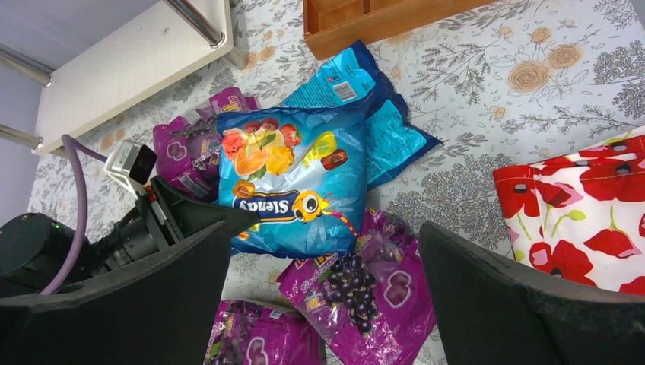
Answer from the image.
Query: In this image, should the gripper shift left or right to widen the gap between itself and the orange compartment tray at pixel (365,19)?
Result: left
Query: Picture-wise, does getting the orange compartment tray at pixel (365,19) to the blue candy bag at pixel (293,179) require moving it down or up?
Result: down
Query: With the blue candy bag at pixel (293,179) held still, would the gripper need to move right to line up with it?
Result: Nope
